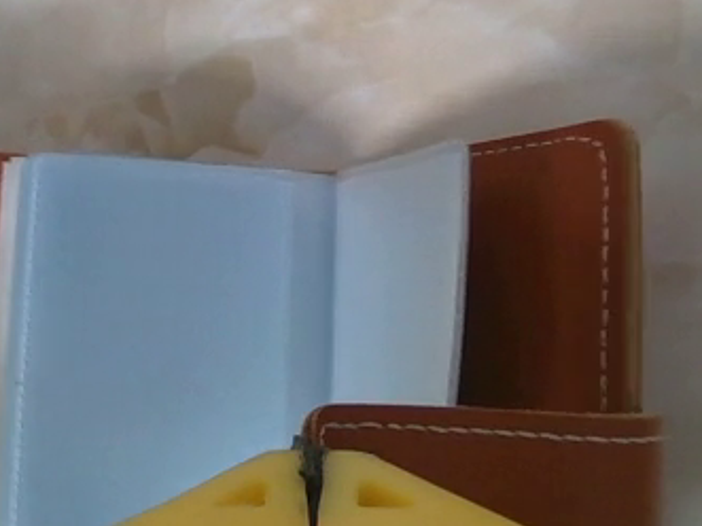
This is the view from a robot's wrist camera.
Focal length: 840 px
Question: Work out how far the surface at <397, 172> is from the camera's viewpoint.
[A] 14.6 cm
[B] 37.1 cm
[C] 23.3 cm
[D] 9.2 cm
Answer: [A] 14.6 cm

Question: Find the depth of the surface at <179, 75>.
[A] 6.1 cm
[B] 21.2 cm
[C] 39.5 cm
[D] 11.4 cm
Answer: [B] 21.2 cm

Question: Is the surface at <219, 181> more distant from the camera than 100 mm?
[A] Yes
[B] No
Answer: [A] Yes

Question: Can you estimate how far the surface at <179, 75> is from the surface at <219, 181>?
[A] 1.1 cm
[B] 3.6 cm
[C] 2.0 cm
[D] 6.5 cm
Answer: [D] 6.5 cm

